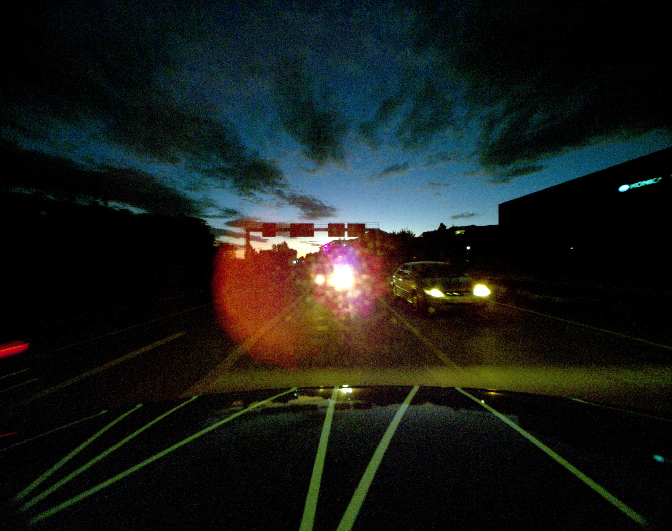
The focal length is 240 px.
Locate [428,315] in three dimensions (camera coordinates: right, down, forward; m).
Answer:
(2.75, 1.42, 7.09)

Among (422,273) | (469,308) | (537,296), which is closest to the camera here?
(469,308)

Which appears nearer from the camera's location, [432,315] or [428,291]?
[428,291]

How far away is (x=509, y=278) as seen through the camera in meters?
9.50

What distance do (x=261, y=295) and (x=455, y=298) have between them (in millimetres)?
10000

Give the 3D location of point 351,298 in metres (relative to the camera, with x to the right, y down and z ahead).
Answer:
(0.65, 1.39, 10.84)

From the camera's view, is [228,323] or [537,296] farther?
[537,296]

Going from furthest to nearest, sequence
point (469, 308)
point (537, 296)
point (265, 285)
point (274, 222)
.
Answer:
point (274, 222)
point (265, 285)
point (537, 296)
point (469, 308)

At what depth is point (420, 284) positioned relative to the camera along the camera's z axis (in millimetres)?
6888

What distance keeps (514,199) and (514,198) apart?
0.26m

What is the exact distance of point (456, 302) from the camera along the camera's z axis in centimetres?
593

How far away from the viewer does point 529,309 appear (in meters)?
7.23

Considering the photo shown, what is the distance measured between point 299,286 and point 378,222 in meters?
25.4

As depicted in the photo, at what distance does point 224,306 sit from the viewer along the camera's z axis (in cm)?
1000

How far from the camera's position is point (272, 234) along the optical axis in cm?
3942

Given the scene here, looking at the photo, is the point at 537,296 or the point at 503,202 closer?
the point at 537,296

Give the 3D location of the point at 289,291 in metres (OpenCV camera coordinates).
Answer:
(-2.90, 1.43, 14.29)

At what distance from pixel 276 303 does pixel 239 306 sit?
1.50 m

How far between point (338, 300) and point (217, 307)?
503 centimetres

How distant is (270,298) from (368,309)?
5.76m

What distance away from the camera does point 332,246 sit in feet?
79.8

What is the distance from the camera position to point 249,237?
3842 cm

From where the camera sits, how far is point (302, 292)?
1386 centimetres
